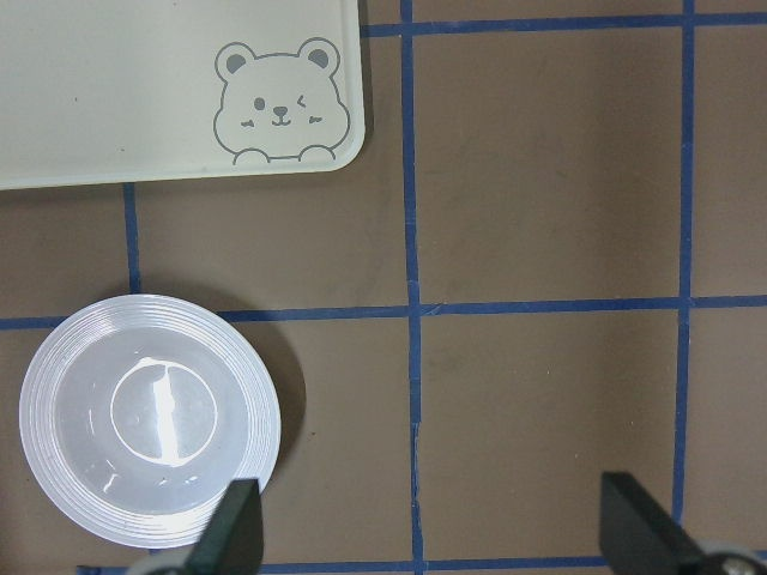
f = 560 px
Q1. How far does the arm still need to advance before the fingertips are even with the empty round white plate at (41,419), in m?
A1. The forward distance from the fingertips along the gripper's axis to the empty round white plate at (41,419) is 0.306 metres.

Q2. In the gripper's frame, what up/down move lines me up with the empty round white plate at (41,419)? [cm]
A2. For the arm to point straight at the empty round white plate at (41,419), its up/down shift in the gripper's own frame is 9.0 centimetres down.

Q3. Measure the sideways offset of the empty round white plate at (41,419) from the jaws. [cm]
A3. The TCP must translate sideways to align with the empty round white plate at (41,419), by 30.8 centimetres to the left.

